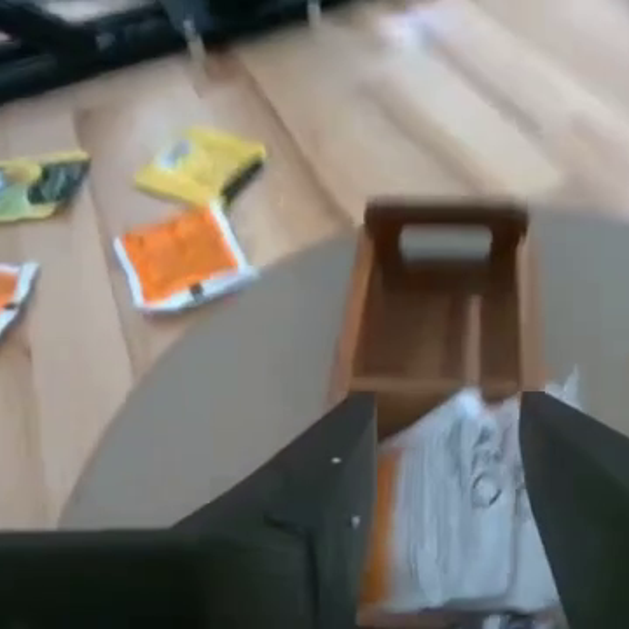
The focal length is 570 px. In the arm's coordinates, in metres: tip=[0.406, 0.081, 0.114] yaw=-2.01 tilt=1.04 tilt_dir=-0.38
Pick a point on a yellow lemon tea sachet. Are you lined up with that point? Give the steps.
Yellow lemon tea sachet: at (205, 166)
Where the gripper would land if it went straight down: (460, 517)
Gap right in the image ≈ -0.150 m
Gap up in the image ≈ 0.254 m
Image right, in the arm's axes = (cos(yaw), sin(yaw)) = (cos(-2.01), sin(-2.01)) = (-0.425, -0.905)
Image up, in the arm's axes = (-sin(yaw), cos(yaw)) = (0.905, -0.425)
Move = gap right × image right + gap up × image up = -0.150 × (-0.425, -0.905) + 0.254 × (0.905, -0.425) = (0.294, 0.028) m
Target = tip + move = (0.406, 0.081) + (0.294, 0.028) = (0.700, 0.109) m
Length of the move = √(0.294² + 0.028²) = 0.295 m
Lined up (within 0.02 m)? 0.295 ≥ 0.02, so no
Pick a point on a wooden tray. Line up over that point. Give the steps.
Wooden tray: at (437, 334)
Where the gripper would land if it went straight down: (460, 517)
Gap right in the image ≈ -0.005 m
Gap up in the image ≈ 0.108 m
Image right, in the arm's axes = (cos(yaw), sin(yaw)) = (cos(-2.01), sin(-2.01)) = (-0.425, -0.905)
Image up, in the arm's axes = (-sin(yaw), cos(yaw)) = (0.905, -0.425)
Move = gap right × image right + gap up × image up = -0.005 × (-0.425, -0.905) + 0.108 × (0.905, -0.425) = (0.100, -0.041) m
Target = tip + move = (0.406, 0.081) + (0.100, -0.041) = (0.506, 0.040) m
Length of the move = √(0.100² + (-0.041)²) = 0.108 m
Lined up already (within 0.02 m)? 0.108 ≥ 0.02, so no
